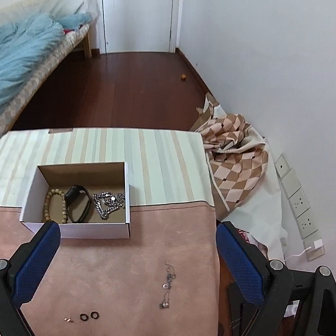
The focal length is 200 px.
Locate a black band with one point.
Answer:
(77, 204)

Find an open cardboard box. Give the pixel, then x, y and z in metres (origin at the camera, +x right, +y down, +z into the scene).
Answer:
[94,233], at (-0.115, 0.105, 0.288)

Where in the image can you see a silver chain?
(108, 203)

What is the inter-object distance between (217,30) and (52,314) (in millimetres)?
1588

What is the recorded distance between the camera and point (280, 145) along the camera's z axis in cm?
74.3

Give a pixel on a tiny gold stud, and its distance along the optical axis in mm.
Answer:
(68, 319), 213 mm

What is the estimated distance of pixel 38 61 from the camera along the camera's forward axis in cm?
70.9

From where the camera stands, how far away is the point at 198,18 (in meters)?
1.37

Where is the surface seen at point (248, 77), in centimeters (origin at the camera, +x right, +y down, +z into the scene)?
(43.9, -46.9, 90.8)

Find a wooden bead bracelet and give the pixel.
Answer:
(55, 205)

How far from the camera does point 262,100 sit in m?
0.82

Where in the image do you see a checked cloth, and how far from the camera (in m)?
(235, 148), 0.818 m

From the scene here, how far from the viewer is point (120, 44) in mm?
1986

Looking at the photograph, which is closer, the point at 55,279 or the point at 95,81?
the point at 55,279

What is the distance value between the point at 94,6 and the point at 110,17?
0.828 feet

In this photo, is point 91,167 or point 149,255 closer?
point 149,255

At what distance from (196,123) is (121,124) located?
1.593ft

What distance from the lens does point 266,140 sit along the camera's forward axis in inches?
32.99

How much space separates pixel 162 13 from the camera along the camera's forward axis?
1.76m

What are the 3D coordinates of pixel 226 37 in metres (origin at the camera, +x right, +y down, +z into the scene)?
(0.404, -0.816, 1.022)

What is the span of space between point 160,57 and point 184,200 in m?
2.13

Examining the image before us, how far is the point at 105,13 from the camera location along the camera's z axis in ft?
5.34

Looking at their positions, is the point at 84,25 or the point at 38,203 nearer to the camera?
the point at 38,203
